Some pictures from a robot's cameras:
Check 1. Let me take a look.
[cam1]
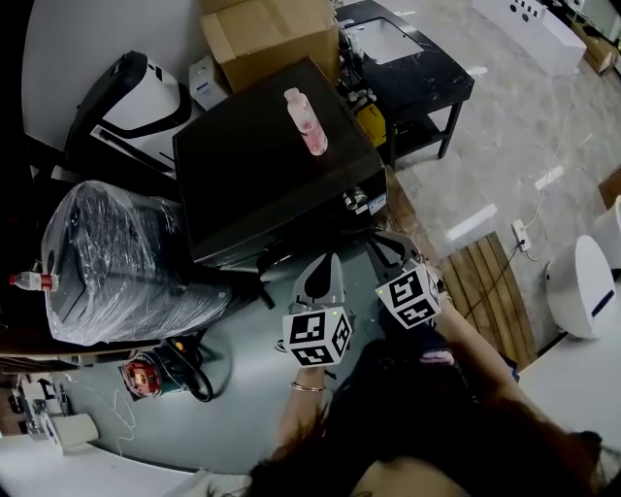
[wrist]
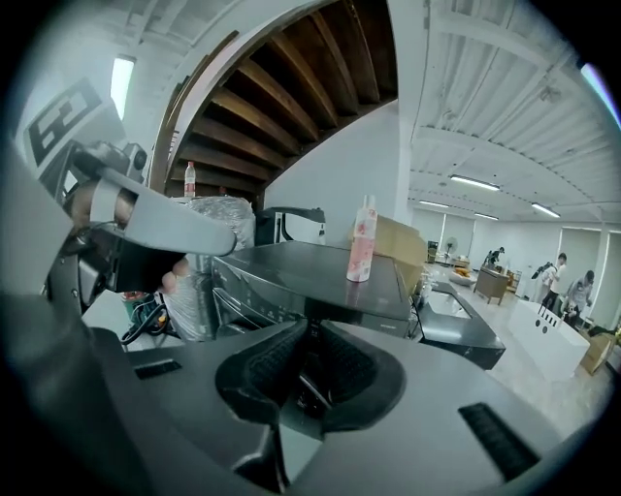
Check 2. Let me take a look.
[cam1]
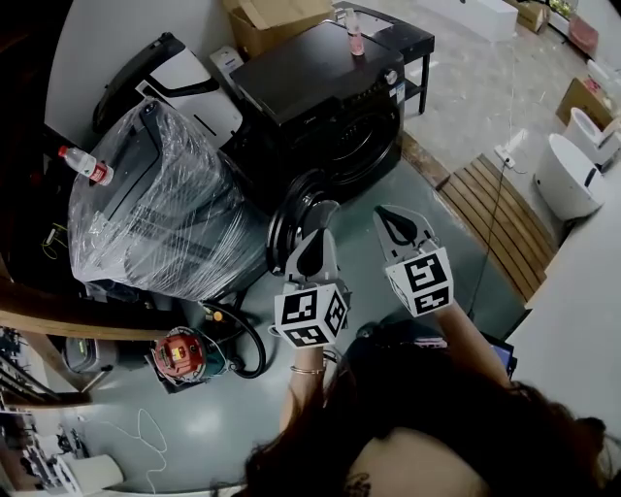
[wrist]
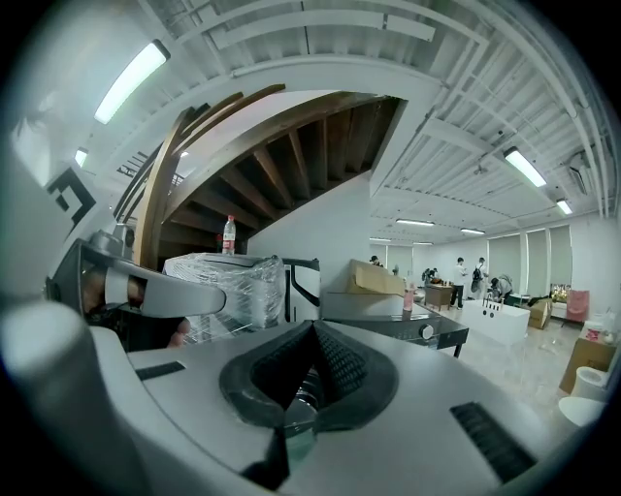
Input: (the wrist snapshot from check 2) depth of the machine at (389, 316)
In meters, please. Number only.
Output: 0.60
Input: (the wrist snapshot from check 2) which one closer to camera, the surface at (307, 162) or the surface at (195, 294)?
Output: surface at (195, 294)
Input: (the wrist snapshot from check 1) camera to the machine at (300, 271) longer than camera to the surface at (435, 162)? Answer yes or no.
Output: No.
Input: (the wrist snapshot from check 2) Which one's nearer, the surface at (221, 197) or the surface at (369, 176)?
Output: surface at (221, 197)
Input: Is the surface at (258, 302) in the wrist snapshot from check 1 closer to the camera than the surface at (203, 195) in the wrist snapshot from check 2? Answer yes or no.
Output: Yes.
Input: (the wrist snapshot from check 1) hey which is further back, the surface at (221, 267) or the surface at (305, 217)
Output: surface at (305, 217)
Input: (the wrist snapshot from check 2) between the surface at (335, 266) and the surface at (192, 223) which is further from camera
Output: surface at (335, 266)
